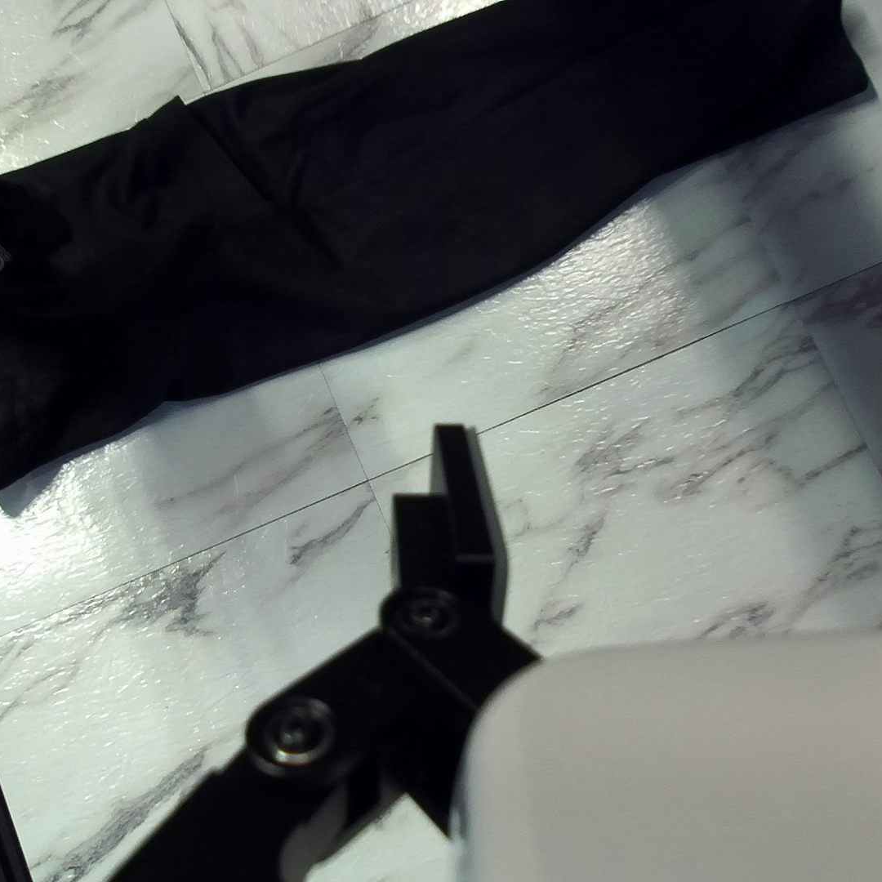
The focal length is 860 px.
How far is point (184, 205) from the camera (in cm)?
59.8
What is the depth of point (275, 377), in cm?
59.3
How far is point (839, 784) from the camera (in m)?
0.066
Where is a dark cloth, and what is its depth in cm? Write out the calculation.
Pixel: (324, 203)
Endpoints: (298, 73), (402, 326)
Size in pixels = √((402 − 298)² + (326 − 73)²) = 274 px
True size ≈ 19.7 cm
Distance from the camera = focal length × true size ÷ size in pixels = 860 × 19.7 ÷ 274 = 61.8 cm
